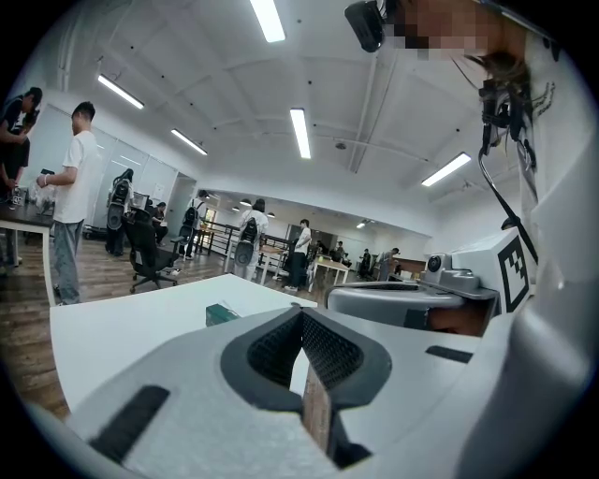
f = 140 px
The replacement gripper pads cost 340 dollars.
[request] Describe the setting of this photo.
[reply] It is a large indoor workspace with a wooden floor, white walls and bright ceiling lights.
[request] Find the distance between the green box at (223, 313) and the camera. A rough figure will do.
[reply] 0.4 meters or so.
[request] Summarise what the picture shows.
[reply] A fisheye view over a gripper with dark textured jaws shows a white table with a small green object on it, and several people standing around a large room with desks and an office chair.
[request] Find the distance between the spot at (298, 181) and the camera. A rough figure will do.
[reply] Depth: 3.9 meters.
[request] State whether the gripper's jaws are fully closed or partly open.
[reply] Partly open
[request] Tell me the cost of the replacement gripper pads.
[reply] The replacement gripper pads cost 340 dollars.
